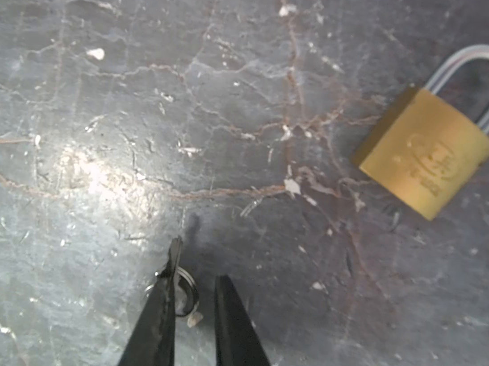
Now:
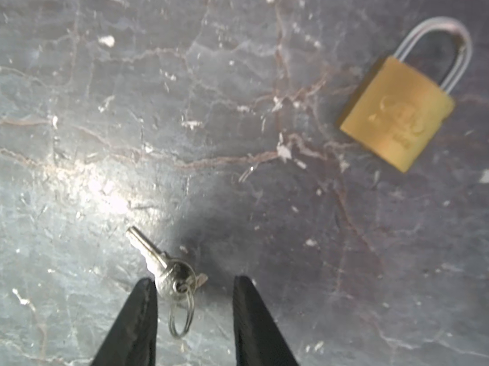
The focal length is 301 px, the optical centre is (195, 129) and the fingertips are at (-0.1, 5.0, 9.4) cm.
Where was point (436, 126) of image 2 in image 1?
[471, 171]
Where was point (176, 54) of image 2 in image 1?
[173, 71]
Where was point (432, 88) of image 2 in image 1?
[469, 127]
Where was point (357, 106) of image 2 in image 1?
[380, 144]
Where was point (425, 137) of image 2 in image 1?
[457, 182]
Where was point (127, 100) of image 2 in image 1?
[117, 120]
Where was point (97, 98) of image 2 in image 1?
[84, 117]
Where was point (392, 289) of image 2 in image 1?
[406, 341]
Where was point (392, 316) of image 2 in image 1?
out of view
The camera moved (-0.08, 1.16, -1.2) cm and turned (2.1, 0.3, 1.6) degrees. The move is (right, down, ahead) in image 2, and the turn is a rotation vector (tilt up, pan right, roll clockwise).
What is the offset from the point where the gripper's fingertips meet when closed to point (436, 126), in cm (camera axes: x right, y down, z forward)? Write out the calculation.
In image 1: (471, 171)
Lens distortion: small
Without the rotation = (471, 171) rotated by (-2.1, -0.3, -1.6) degrees = (471, 174)
Parallax in y = 174 - 126 = 48 px
Pixels from centre = 174 - 129 = 45 px
Depth = (focal length * move down - pixels from centre * move ahead) / parallax = (301 * 1.16 - 45 * (-1.2)) / 48 = (349.16 - (-54)) / 48 = 403.16 / 48 = 8.4 cm
Right of the camera = (x - centre x) * depth / focal length = (436 - 195) * 8.4 / 301 = 6.7 cm
Down from the camera = (y - centre y) * depth / focal length = (126 - 129) * 8.4 / 301 = -0.1 cm
From the fingertips = (right, down, depth) - fingertips = (6.7, -0.1, 8.4) - (-0.1, 5.0, 9.4) = (6.8, -5.1, -1.0) cm
Between the fingers? no
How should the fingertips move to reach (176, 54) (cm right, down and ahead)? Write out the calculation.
In image 1: (173, 71)
Lens distortion: small
Without the rotation = (173, 71) rotated by (-2.1, -0.3, -1.6) degrees = (170, 83)
Parallax in y = 83 - 54 = 29 px
Pixels from centre = 83 - 129 = -46 px
Depth = (focal length * move down - pixels from centre * move ahead) / parallax = (301 * 1.16 - (-46) * (-1.2)) / 29 = (349.16 - 55.2) / 29 = 293.96 / 29 = 10.1 cm
Right of the camera = (x - centre x) * depth / focal length = (176 - 195) * 10.1 / 301 = -0.6 cm
Down from the camera = (y - centre y) * depth / focal length = (54 - 129) * 10.1 / 301 = -2.5 cm
From the fingertips = (right, down, depth) - fingertips = (-0.6, -2.5, 10.1) - (-0.1, 5.0, 9.4) = (-0.5, -7.5, 0.7) cm
Between the fingers? no
